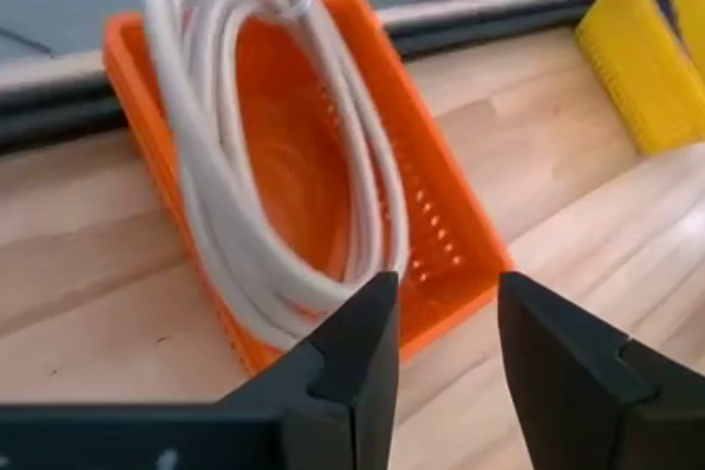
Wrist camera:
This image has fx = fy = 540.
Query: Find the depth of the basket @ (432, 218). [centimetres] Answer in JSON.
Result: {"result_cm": 25.5}
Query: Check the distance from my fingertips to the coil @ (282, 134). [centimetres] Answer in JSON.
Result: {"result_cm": 18.3}
